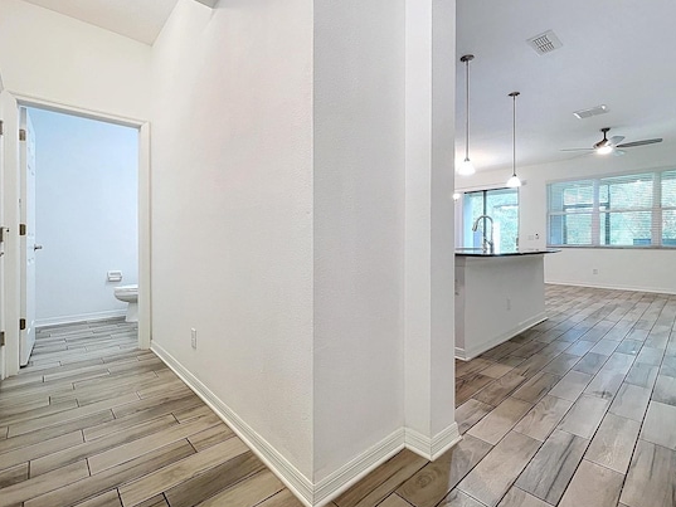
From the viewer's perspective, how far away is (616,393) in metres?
2.16

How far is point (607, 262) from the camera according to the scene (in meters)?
6.42

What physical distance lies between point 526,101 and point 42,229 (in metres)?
5.90

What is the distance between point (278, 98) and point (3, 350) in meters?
2.70

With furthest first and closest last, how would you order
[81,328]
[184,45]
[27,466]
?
[81,328] > [184,45] > [27,466]

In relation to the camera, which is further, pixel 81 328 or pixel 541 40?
pixel 81 328

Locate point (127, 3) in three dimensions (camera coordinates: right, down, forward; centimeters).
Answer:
(-157, -187, 244)

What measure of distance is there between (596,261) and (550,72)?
479 cm

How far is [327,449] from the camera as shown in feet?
4.30

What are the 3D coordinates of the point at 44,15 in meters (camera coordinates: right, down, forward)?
(-2.22, -1.81, 2.49)

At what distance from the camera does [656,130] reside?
498cm

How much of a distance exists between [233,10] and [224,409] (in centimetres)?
213

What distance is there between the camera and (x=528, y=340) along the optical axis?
3.27 metres

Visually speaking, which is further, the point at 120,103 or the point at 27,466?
the point at 120,103

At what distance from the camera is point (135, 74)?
9.46 ft

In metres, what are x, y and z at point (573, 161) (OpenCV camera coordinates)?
(4.76, -1.87, 6.68)

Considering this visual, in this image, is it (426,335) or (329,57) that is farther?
(426,335)

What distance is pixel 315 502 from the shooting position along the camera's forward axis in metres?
1.26

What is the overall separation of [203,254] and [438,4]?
1805mm

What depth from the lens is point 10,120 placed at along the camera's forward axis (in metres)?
2.38

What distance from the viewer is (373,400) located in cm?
147

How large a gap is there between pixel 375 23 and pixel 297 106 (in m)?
0.54

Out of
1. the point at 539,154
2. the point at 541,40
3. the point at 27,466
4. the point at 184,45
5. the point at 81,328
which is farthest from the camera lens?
the point at 539,154
